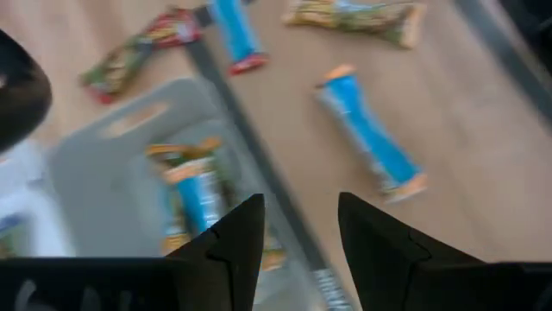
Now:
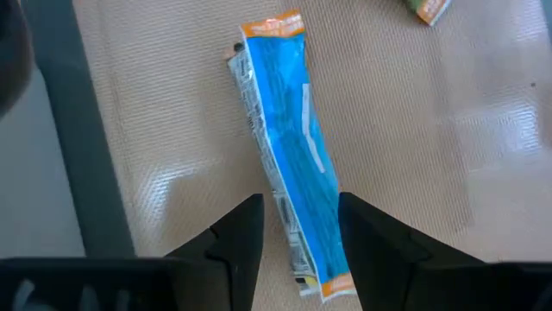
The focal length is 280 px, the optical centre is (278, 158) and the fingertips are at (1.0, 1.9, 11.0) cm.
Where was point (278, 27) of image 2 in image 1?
[338, 72]
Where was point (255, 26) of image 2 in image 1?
[326, 74]
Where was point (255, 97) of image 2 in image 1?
[338, 108]
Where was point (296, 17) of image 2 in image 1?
[345, 65]
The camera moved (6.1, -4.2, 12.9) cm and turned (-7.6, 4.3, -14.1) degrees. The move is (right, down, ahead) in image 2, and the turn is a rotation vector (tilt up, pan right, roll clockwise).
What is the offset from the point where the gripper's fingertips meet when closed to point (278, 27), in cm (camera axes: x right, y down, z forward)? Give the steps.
Same point in image 1: (338, 72)
Lens distortion: small
Corrected for the turn = (338, 72) rotated by (7.6, -4.3, 14.1) degrees = (343, 47)
Parallax in x = 343 − 278 = 65 px
Pixels from centre = 343 − 278 = 65 px
Depth = (focal length × move right − pixels from centre × move ahead) ÷ parallax = (280 × 6.1 − 65 × 12.9) ÷ 65 = (1708 − 838.5) ÷ 65 = 869.5 ÷ 65 = 13.4 cm
Right of the camera = (x − centre x) × depth ÷ focal length = (278 − 278) × 13.4 ÷ 280 = 0.0 cm
Down from the camera = (y − centre y) × depth ÷ focal length = (27 − 158) × 13.4 ÷ 280 = -6.3 cm
From the fingertips = (right, down, depth) − fingertips = (0.0, -6.3, 13.4) − (1.0, 1.9, 11.0) = (-1.0, -8.2, 2.4) cm
Would the fingertips close on that exact spot? no
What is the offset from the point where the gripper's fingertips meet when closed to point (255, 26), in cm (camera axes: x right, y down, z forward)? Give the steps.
Same point in image 1: (326, 74)
Lens distortion: small
Corrected for the turn = (326, 74) rotated by (7.6, -4.3, 14.1) degrees = (331, 46)
Parallax in x = 331 − 255 = 76 px
Pixels from centre = 331 − 278 = 53 px
Depth = (focal length × move right − pixels from centre × move ahead) ÷ parallax = (280 × 6.1 − 53 × 12.9) ÷ 76 = (1708 − 683.7) ÷ 76 = 1024.3 ÷ 76 = 13.5 cm
Right of the camera = (x − centre x) × depth ÷ focal length = (255 − 278) × 13.5 ÷ 280 = -1.1 cm
Down from the camera = (y − centre y) × depth ÷ focal length = (26 − 158) × 13.5 ÷ 280 = -6.4 cm
From the fingertips = (right, down, depth) − fingertips = (-1.1, -6.4, 13.5) − (1.0, 1.9, 11.0) = (-2.1, -8.3, 2.5) cm
Would the fingertips close on that exact spot? no
